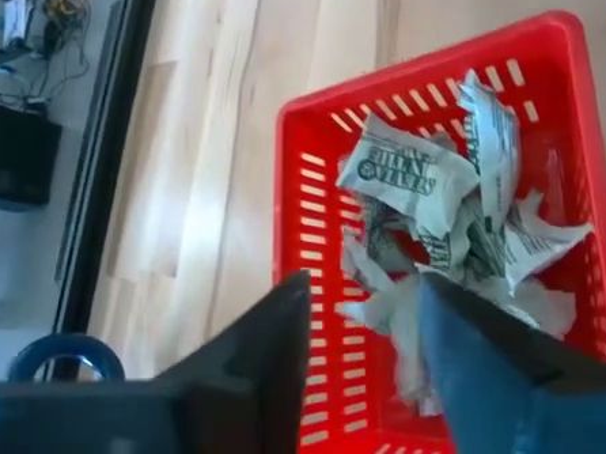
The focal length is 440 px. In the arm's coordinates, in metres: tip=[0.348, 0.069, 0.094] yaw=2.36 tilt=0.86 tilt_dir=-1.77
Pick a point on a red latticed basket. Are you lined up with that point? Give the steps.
Red latticed basket: pixel (598, 222)
Spot straight below the gripper: (469, 319)
Gap right in the picture ≈ 0.052 m
Gap up in the picture ≈ 0.017 m
Picture right, in the arm's axes = (cos(yaw), sin(yaw)) = (cos(2.36), sin(2.36)) = (-0.710, 0.704)
Picture up, in the arm's axes = (-sin(yaw), cos(yaw)) = (-0.704, -0.710)
Move = gap right × picture right + gap up × picture up = 0.052 × (-0.710, 0.704) + 0.017 × (-0.704, -0.710) = (-0.049, 0.025) m
Goal = tip + move = (0.348, 0.069) + (-0.049, 0.025) = (0.299, 0.094) m
Distance to move = √((-0.049)² + 0.025²) = 0.055 m
Lined up (within 0.02 m)? 0.055 ≥ 0.02, so no
